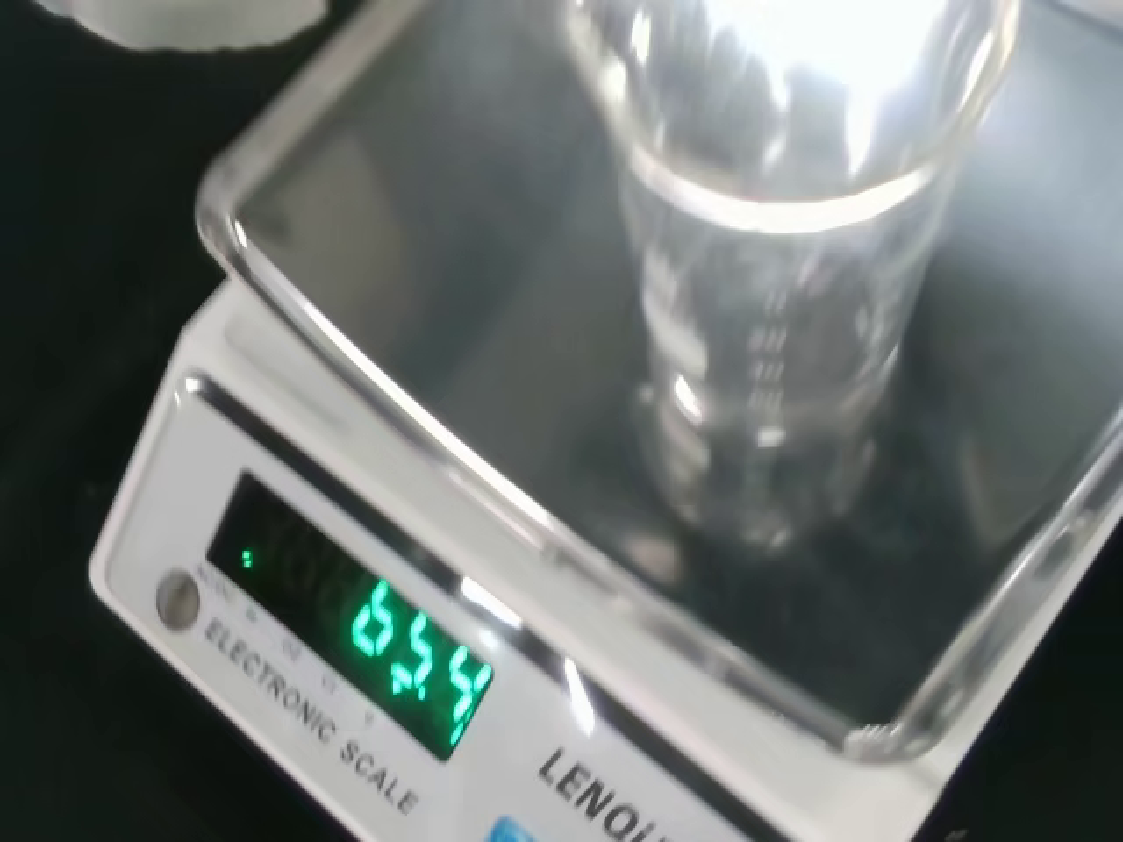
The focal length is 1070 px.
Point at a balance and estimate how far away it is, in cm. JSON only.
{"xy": [392, 534], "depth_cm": 23.2}
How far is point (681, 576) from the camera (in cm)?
19.7
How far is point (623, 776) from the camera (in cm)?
21.2
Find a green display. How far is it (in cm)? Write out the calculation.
Position in the image: (383, 644)
Opposite edges: (224, 516), (471, 717)
Size in the image = √((471 − 224)² + (717 − 516)²) = 318 px
Actual size ≈ 7.6 cm
Depth = focal length × actual size / size in the image = 1070 × 7.6 / 318 = 25.6 cm
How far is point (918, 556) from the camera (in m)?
0.194
